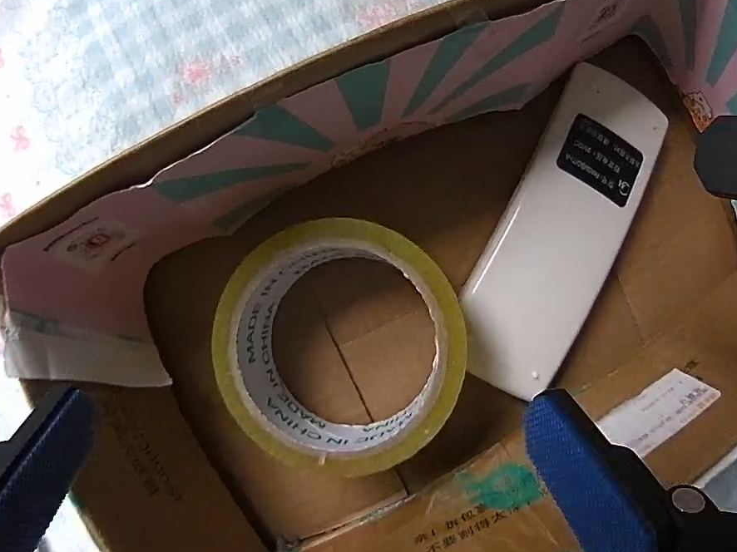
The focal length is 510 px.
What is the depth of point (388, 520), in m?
0.19
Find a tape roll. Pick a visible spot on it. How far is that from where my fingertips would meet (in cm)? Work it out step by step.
Where the fingertips would meet: pixel (309, 380), depth ≈ 13.1 cm
Tape roll: pixel (295, 435), depth ≈ 18.8 cm
Ahead = object depth - fingertip depth = 18.8 - 13.1 = 5.7 cm
Right of the fingertips ≈ -0.5 cm
Down from the fingertips ≈ 3.7 cm
Distance = √(ahead² + right² + down²) = √(5.7² + (-0.5)² + 3.7²) = 6.8 cm
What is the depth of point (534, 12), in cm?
14.6
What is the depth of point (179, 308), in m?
0.23
